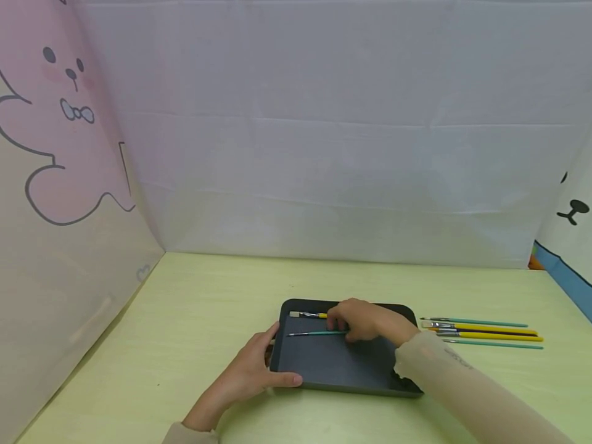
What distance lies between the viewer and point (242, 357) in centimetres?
47.5

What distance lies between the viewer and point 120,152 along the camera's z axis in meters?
0.69

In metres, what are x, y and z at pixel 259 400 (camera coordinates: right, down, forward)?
(-0.060, 0.321, 0.479)

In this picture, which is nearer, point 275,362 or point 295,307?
point 275,362

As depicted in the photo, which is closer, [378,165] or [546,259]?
[378,165]

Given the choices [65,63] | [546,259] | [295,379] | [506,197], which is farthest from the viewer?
[546,259]

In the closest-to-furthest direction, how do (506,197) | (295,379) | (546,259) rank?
(295,379)
(506,197)
(546,259)

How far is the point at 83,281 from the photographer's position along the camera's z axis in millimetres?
524

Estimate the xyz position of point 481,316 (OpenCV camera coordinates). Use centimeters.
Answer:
(38.3, 21.7, 60.8)

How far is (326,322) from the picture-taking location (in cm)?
59.1

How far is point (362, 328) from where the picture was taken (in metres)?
0.48

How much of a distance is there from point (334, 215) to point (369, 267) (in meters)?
0.20

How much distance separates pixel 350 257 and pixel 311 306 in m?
0.17

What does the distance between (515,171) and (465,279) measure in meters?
0.29

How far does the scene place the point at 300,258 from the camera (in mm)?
745

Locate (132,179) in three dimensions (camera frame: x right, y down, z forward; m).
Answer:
(-0.399, -0.116, 0.717)

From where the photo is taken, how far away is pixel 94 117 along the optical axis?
597 mm

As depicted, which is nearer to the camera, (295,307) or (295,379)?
(295,379)

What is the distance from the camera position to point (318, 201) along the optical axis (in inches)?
24.61

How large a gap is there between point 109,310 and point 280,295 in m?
0.35

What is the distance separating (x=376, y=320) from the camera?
463 millimetres

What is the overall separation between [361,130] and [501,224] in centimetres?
41.3

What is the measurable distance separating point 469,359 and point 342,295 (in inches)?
10.31
